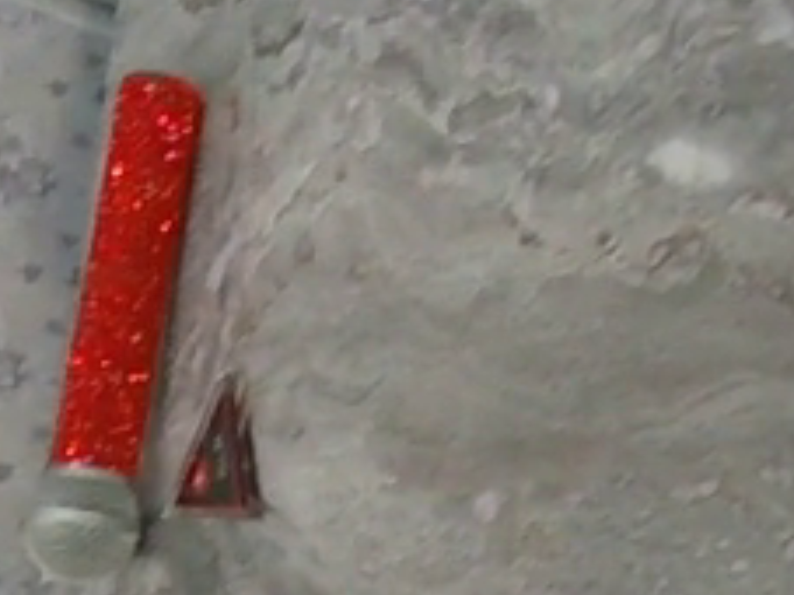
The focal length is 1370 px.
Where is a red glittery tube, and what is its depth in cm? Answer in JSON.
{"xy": [85, 530], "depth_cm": 57.8}
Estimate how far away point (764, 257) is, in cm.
33.5
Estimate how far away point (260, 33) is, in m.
0.606
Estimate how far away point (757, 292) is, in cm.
33.6
